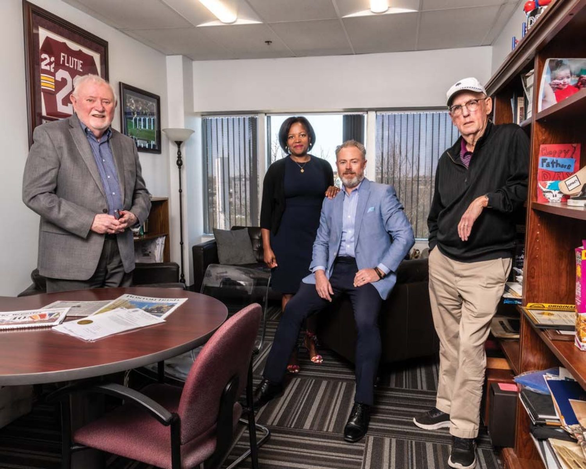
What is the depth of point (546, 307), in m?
1.73
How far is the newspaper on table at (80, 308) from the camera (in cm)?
171.0
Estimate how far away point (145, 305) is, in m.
1.76
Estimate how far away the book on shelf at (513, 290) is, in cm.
200.4
